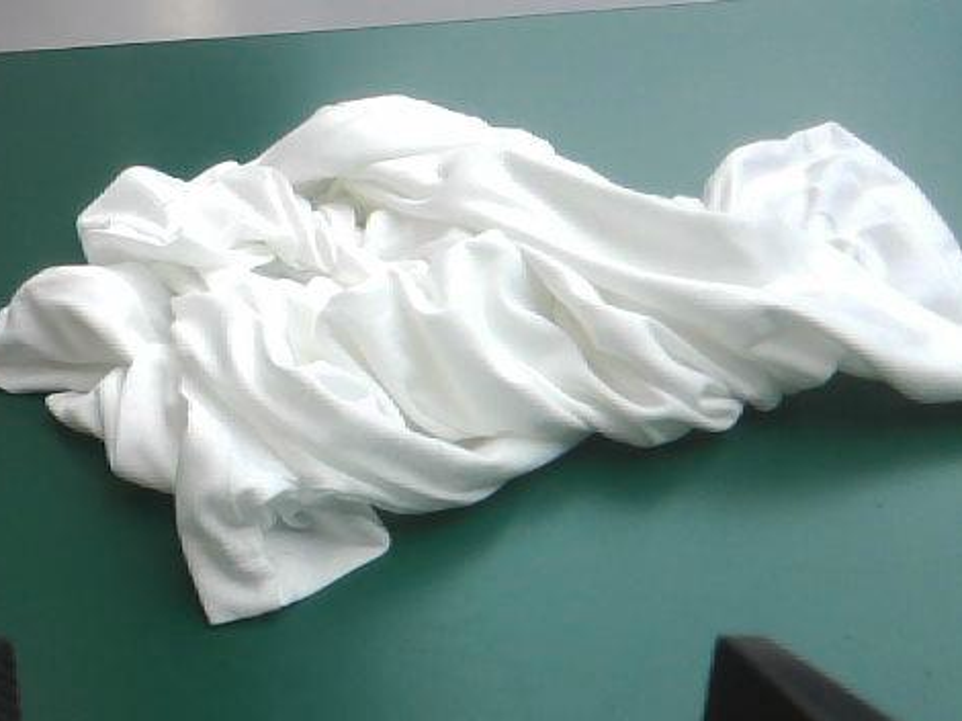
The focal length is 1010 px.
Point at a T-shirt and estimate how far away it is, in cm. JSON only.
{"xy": [490, 330], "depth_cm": 33.2}
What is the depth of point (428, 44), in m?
0.63
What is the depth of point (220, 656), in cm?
28.1
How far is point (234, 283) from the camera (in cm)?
35.1
